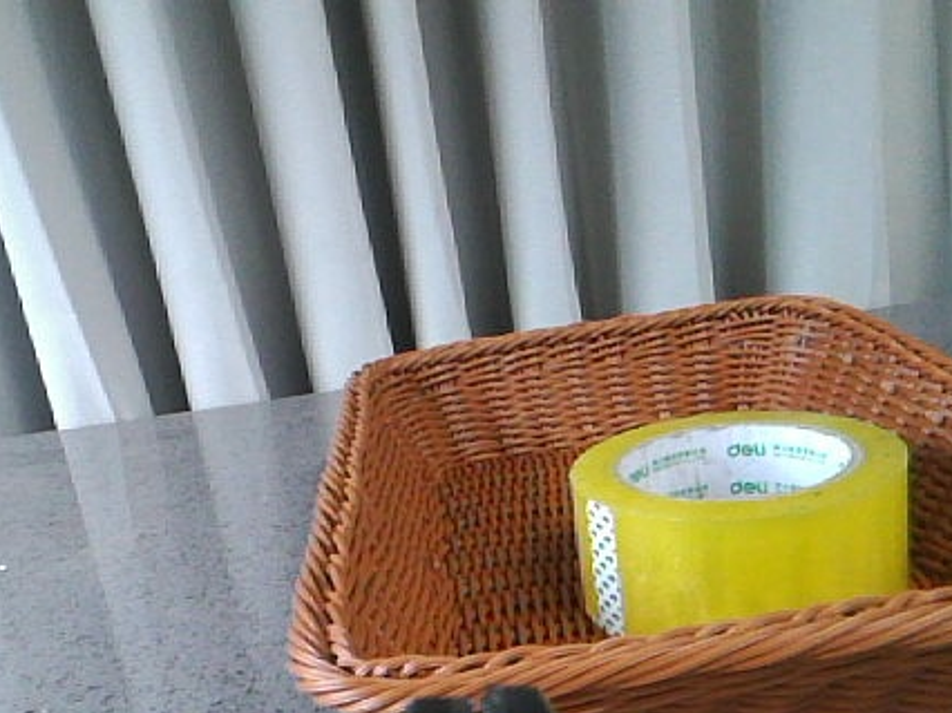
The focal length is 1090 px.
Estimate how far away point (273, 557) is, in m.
0.500
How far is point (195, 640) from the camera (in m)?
0.430
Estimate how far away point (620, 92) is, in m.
0.721
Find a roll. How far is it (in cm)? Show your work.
Pixel: (751, 512)
Edges: (577, 540), (905, 485)
Size in the image = sqrt((905 - 577)^2 + (540 - 485)^2) = 333 px
Real size: about 10.4 cm
Depth = focal length * real size / size in the image = 1090 * 10.4 / 333 = 34.0 cm
